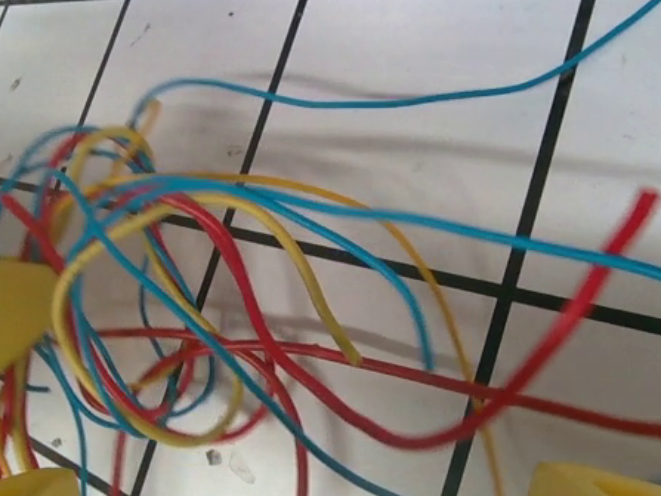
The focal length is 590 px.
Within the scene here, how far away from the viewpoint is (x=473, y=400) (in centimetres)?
15.6

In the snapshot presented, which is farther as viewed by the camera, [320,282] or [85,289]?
[85,289]

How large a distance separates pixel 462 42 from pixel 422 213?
0.057 meters

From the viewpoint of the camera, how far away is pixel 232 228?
0.207 meters

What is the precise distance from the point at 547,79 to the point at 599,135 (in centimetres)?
2.3

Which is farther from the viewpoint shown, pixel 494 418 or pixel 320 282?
pixel 320 282

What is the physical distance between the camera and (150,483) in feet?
0.624

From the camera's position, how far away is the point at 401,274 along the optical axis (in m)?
0.176

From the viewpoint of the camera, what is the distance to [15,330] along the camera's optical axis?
14.4 cm

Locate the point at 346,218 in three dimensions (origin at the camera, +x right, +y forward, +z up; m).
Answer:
(0.005, 0.188, 0.009)

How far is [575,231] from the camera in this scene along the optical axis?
159 millimetres

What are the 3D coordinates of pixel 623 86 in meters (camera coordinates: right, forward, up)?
(0.079, 0.165, 0.043)

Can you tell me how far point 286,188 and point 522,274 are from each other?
8.3cm

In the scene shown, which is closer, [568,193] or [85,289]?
[568,193]

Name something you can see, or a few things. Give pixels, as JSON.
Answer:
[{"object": "cables", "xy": [204, 319]}]

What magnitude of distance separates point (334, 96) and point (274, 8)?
0.053 meters

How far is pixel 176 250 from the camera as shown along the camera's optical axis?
215mm

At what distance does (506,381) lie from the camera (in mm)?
154
